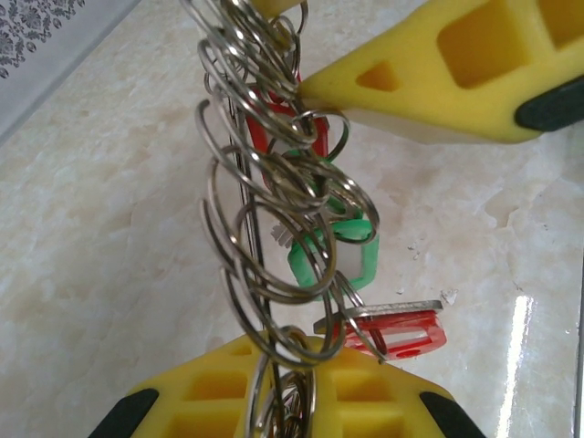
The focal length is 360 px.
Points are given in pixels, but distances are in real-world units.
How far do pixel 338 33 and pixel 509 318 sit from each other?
0.437 m

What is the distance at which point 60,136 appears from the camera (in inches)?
19.42

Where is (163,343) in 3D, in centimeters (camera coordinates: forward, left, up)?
(33.4, 11.4, -11.4)

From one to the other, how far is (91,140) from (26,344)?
0.264 m

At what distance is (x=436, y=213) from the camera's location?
14.24 inches

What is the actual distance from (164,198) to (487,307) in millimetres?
349

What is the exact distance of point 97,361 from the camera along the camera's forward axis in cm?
33.3

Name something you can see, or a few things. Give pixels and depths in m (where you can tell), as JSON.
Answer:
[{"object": "table", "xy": [522, 351], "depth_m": 0.291}, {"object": "keyring", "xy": [241, 187]}]

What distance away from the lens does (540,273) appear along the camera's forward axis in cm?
31.9

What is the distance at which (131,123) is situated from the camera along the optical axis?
48.6 centimetres

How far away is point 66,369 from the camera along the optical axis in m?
0.334

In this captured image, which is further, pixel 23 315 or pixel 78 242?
pixel 78 242

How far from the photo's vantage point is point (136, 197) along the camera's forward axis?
1.386ft

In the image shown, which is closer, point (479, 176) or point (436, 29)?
point (436, 29)

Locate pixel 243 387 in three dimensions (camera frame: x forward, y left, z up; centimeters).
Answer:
(7.2, 0.9, -3.3)

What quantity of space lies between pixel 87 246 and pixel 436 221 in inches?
14.79

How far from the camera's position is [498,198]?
0.361 meters
